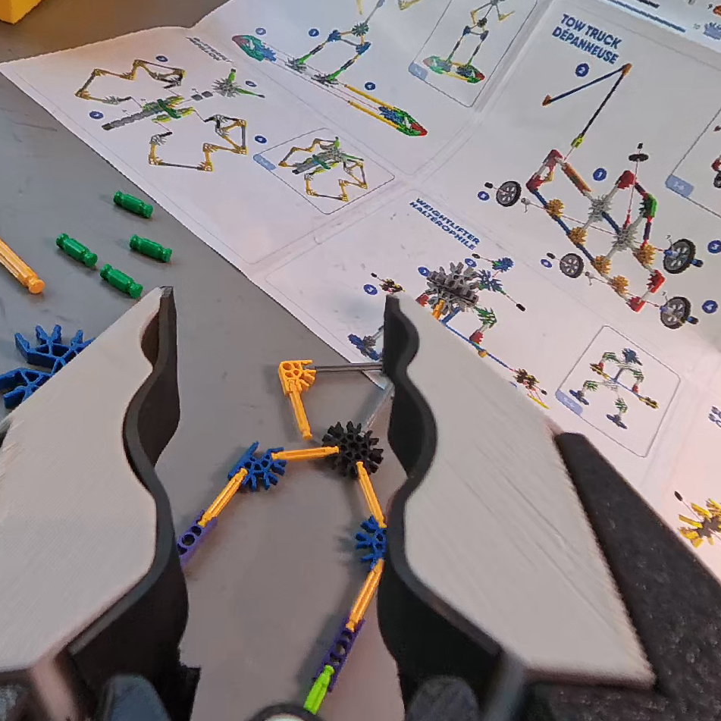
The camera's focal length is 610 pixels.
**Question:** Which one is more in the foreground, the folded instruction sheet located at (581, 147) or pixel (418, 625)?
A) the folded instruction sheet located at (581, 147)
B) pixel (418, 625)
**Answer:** B) pixel (418, 625)

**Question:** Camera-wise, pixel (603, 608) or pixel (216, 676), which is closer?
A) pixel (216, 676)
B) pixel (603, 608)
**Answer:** B) pixel (603, 608)

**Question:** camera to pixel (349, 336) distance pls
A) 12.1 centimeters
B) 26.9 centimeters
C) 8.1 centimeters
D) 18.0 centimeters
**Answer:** B) 26.9 centimeters

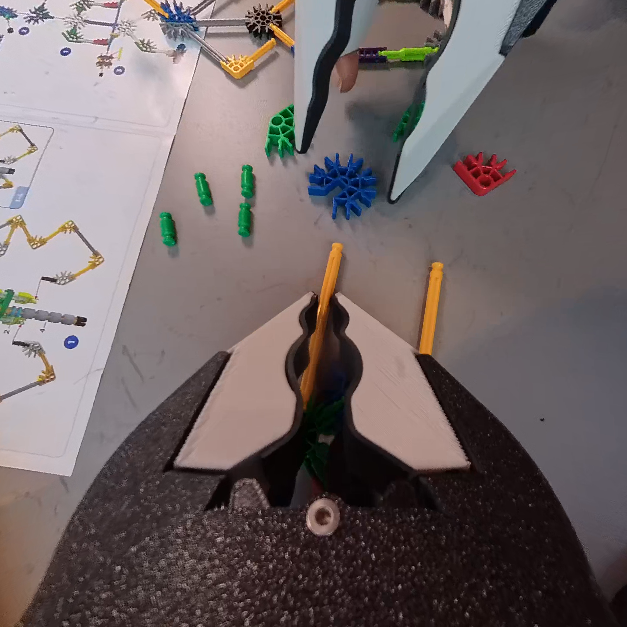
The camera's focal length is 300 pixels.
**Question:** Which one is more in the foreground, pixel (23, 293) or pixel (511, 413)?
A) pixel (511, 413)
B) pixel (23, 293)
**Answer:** A) pixel (511, 413)

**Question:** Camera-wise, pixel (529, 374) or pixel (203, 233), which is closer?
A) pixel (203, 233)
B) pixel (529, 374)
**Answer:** B) pixel (529, 374)

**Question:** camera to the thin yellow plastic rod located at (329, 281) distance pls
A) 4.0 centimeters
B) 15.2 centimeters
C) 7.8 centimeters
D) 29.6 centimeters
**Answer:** B) 15.2 centimeters

